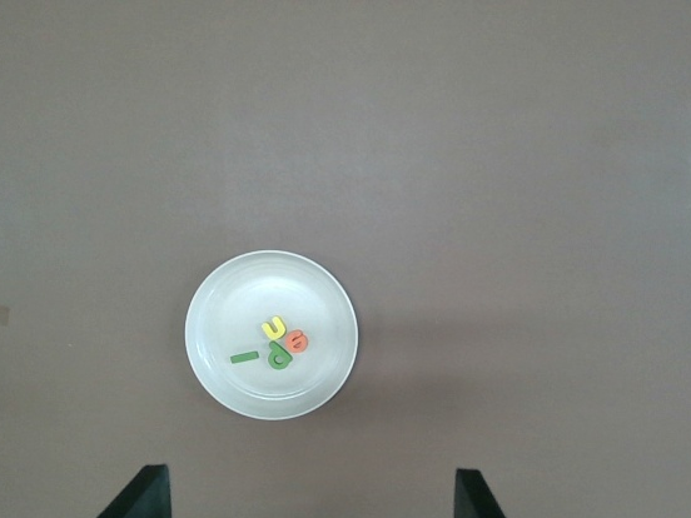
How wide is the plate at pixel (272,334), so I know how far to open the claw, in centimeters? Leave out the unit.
19.8

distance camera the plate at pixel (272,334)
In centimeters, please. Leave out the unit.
57.1

